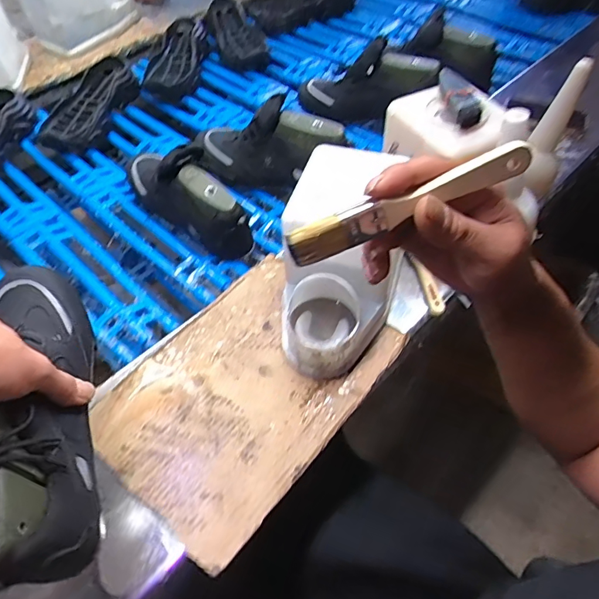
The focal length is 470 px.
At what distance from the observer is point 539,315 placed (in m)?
0.371

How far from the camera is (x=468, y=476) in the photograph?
4.477 ft

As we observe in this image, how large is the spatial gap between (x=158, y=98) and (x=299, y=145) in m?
0.496

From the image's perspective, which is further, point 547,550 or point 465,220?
point 547,550

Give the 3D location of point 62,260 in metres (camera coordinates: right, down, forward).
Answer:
(-0.391, -0.064, 0.772)

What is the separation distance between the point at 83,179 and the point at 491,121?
73.4 cm

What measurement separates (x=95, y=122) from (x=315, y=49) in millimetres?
592

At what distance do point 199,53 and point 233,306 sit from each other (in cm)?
82.9

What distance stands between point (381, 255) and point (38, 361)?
0.261 m

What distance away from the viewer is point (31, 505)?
1.094 feet

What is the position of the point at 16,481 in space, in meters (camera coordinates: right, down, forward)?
(-0.197, 0.127, 0.326)

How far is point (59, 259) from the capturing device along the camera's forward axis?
774 mm

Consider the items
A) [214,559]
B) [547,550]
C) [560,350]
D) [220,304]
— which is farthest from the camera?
[547,550]

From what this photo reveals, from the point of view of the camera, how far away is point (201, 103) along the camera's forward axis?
105.4cm

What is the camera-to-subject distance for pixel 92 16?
1.089m

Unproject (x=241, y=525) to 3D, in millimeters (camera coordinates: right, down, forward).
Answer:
(-58, 226, 468)

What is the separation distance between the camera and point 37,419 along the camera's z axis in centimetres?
35.7

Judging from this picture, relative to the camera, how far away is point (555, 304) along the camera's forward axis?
0.368 meters

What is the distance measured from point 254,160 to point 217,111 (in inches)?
11.49

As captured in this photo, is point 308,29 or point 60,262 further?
point 308,29

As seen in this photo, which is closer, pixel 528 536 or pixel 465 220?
pixel 465 220

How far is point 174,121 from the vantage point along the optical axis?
41.05 inches

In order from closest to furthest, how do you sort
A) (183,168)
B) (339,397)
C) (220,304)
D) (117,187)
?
(339,397) < (220,304) < (183,168) < (117,187)
